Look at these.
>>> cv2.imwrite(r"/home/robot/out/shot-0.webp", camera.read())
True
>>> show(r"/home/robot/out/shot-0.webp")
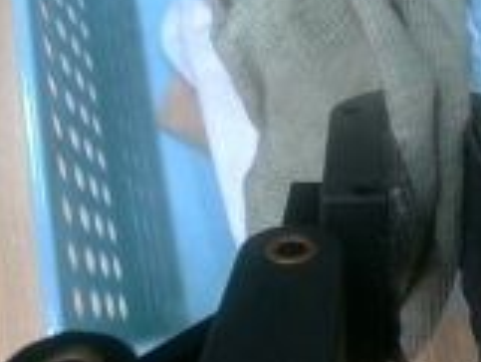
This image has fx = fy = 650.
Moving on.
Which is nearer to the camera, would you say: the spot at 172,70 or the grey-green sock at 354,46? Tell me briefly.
The grey-green sock at 354,46 sits closer.
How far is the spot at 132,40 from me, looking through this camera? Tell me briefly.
The camera is 0.314 m from the spot at 132,40.
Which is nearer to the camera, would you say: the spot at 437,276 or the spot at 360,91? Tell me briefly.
The nearer one is the spot at 437,276.
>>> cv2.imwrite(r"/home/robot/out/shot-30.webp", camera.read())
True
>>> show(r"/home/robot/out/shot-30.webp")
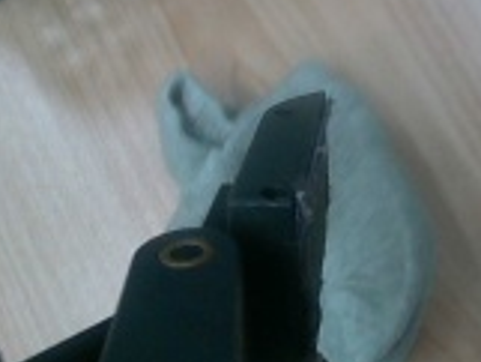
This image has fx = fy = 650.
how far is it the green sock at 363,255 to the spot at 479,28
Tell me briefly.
0.073 m
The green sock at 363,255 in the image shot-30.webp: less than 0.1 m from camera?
No.
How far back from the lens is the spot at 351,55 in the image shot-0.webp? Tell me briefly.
Approximately 0.117 m.
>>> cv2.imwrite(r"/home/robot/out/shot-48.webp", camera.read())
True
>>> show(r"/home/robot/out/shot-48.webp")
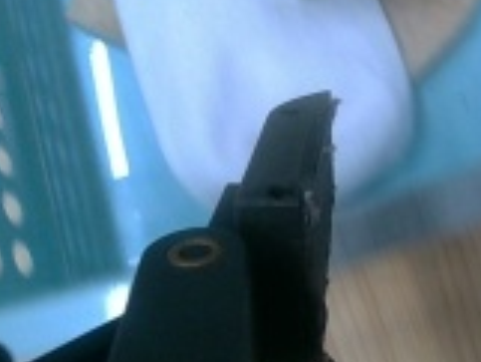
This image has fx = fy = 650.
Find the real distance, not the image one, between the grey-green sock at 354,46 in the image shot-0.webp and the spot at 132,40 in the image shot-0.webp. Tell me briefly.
Roughly 0.214 m in a straight line.
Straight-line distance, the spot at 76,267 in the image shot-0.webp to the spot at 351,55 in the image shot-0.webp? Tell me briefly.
Somewhere around 0.140 m.
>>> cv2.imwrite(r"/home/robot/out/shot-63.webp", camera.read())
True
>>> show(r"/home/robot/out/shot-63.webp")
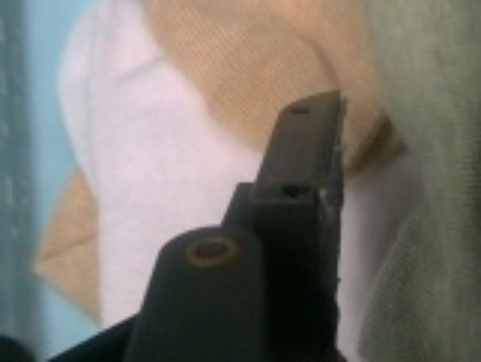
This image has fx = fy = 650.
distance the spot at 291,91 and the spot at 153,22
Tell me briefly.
Roughly 0.036 m in a straight line.
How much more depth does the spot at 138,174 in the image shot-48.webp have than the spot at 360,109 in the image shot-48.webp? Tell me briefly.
by 0.030 m
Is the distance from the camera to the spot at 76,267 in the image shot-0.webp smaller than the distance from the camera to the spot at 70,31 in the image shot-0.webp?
Yes.
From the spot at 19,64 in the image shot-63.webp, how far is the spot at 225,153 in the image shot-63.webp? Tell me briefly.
0.063 m
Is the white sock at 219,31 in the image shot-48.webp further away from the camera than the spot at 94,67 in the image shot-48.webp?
No.
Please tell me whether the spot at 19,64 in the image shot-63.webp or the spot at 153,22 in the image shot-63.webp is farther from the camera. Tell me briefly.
The spot at 19,64 in the image shot-63.webp lies farther out.
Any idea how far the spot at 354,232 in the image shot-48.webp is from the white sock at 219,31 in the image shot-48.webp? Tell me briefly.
Around 0.093 m, point to point.
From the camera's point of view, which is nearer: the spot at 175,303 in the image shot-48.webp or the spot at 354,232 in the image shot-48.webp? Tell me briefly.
The spot at 175,303 in the image shot-48.webp is closest.
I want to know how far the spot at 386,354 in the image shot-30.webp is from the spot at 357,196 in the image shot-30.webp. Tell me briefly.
~0.040 m
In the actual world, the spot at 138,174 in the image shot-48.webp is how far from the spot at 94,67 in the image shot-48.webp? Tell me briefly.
The distance is about 0.041 m.
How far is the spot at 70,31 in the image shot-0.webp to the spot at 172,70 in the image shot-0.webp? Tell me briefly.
Around 0.052 m.
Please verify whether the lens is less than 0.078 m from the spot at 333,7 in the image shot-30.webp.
No.
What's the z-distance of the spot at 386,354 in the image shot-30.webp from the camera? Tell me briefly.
Maybe 0.161 m.
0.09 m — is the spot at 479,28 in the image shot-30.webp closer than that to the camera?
No.
